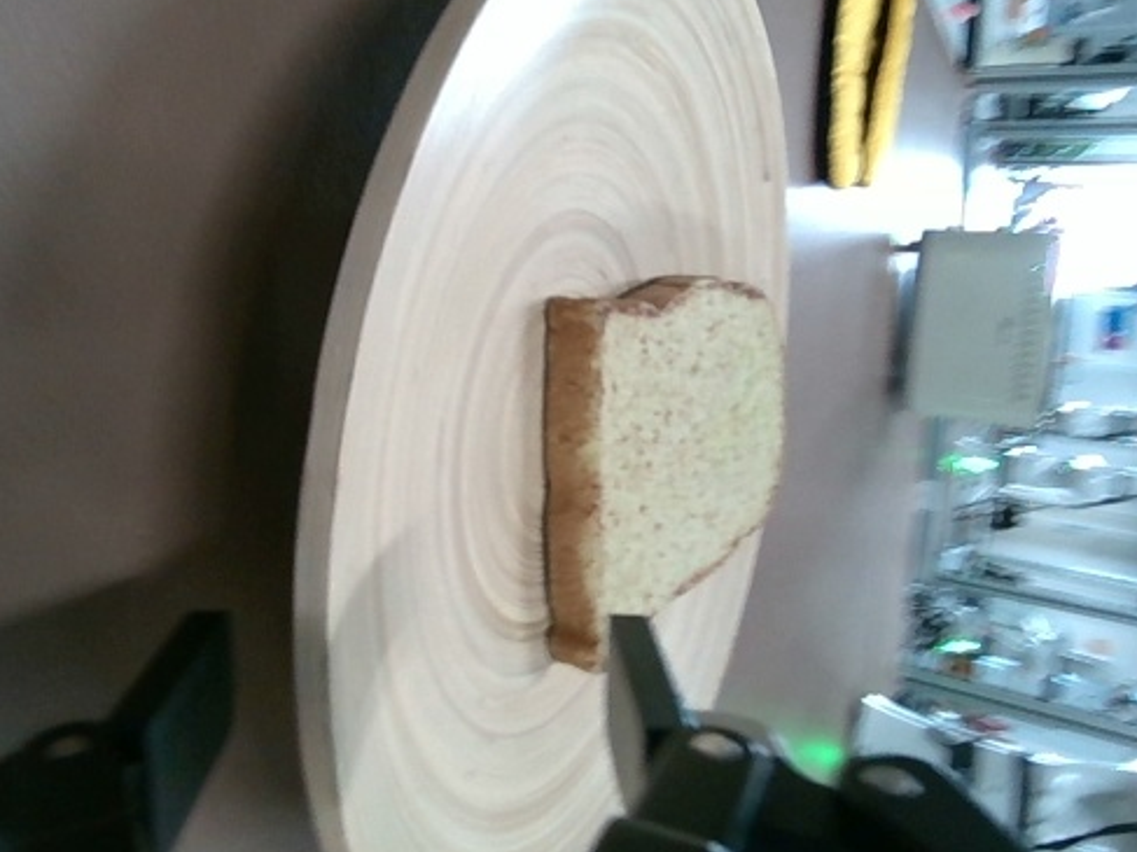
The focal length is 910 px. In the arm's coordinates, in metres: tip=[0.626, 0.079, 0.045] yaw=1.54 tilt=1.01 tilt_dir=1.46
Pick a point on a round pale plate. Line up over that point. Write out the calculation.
Round pale plate: pixel (584, 148)
Spot straight below the gripper: (354, 667)
Gap right in the image ~ 0.118 m
Gap up in the image ~ 0.103 m
Image right, in the arm's axes = (cos(yaw), sin(yaw)) = (cos(1.54), sin(1.54)) = (0.031, 1.000)
Image up, in the arm's axes = (-sin(yaw), cos(yaw)) = (-1.000, 0.031)
Move = gap right * image right + gap up * image up = 0.118 * (0.031, 1.000) + 0.103 * (-1.000, 0.031) = (-0.099, 0.121) m
Target = tip + move = (0.626, 0.079) + (-0.099, 0.121) = (0.527, 0.200) m
Distance to move = sqrt((-0.099)**2 + 0.121**2) = 0.156 m
Lined up already (within 0.02 m)? 0.156 >= 0.02, so no
